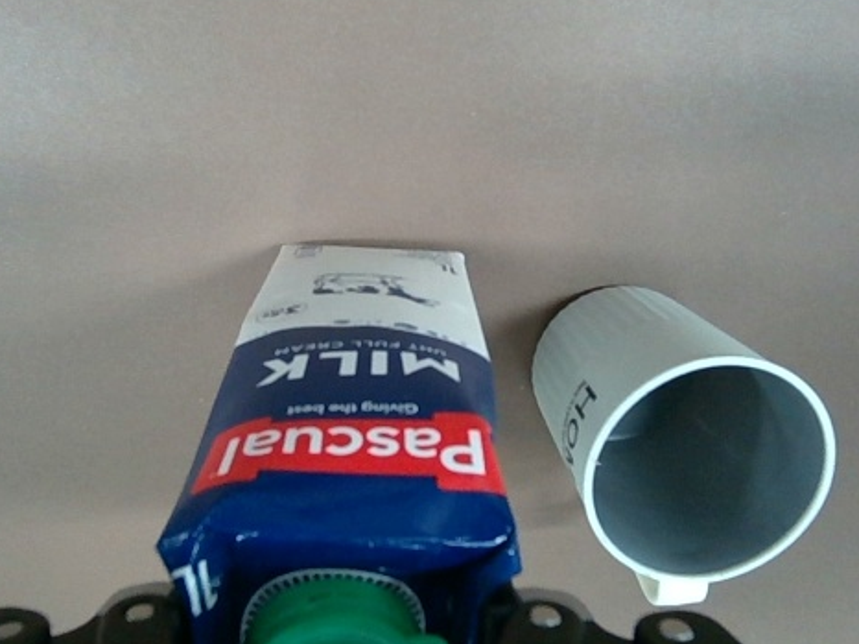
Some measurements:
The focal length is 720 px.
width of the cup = 72mm
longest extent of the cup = 117mm
